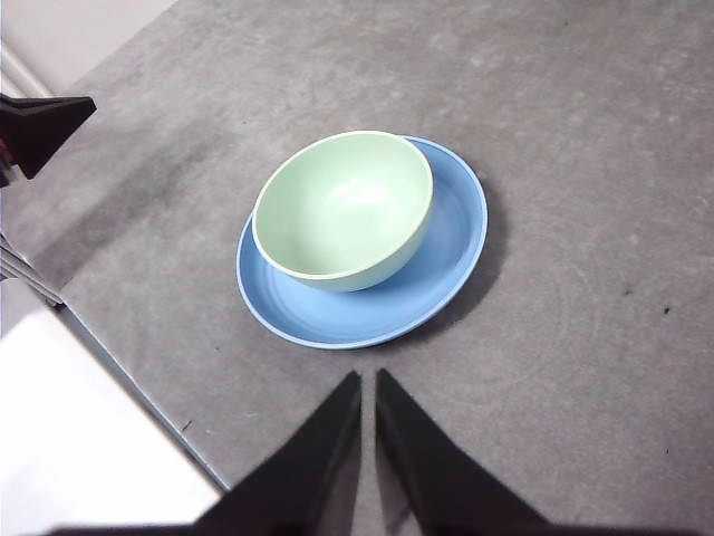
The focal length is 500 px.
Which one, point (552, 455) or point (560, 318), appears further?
point (560, 318)

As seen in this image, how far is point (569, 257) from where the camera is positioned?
34.8 cm

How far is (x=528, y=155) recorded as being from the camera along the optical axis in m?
0.407

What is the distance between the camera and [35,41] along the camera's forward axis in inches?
47.18

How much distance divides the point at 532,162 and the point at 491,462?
0.233 metres

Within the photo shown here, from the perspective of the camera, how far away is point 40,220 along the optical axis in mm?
546

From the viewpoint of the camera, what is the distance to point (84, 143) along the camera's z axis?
1.995 feet

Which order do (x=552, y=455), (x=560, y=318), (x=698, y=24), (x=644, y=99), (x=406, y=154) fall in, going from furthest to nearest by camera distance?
(x=698, y=24) → (x=644, y=99) → (x=406, y=154) → (x=560, y=318) → (x=552, y=455)

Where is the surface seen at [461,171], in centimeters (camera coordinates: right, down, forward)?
(7.3, -7.3, 38.6)

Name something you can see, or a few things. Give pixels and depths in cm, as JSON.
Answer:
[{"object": "plate", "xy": [451, 241], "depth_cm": 37.7}, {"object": "bowl", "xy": [340, 211], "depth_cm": 41.2}]

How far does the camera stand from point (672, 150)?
371 millimetres

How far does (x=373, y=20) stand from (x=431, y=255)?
0.344 metres

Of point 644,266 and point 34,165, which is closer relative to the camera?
point 644,266

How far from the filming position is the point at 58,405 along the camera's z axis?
403 mm

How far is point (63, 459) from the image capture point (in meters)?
0.375

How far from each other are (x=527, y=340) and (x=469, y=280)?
0.059 metres

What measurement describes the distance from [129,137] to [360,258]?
0.366 m

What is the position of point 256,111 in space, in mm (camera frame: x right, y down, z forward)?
(-119, -169, 548)
